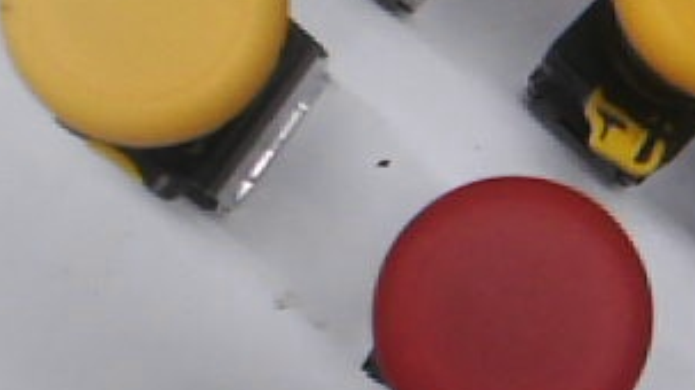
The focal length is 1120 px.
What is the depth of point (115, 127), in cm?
14.8
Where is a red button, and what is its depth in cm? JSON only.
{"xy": [514, 317], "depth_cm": 15.0}
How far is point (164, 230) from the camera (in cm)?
22.2
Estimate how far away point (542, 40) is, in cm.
22.7
